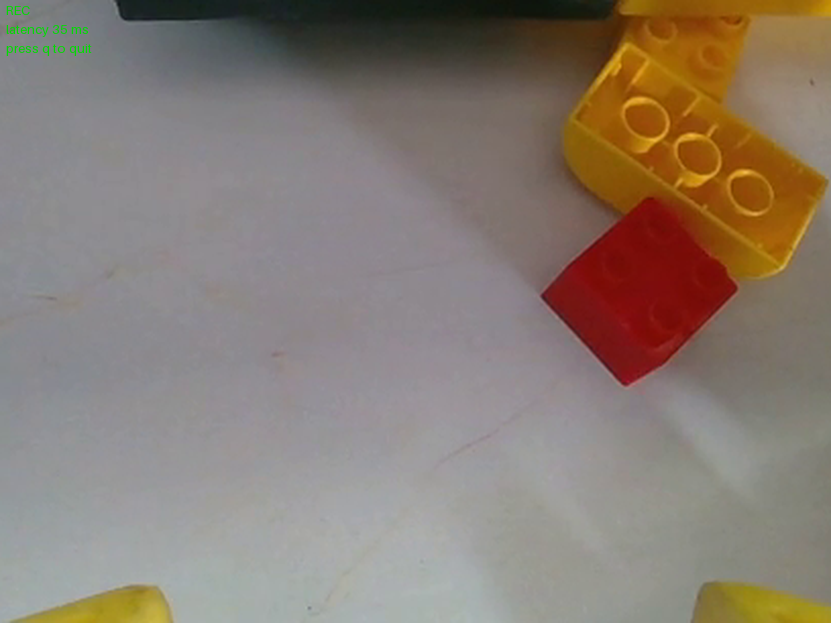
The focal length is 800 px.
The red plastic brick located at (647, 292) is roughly 36 mm across.
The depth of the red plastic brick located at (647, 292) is 185 mm.
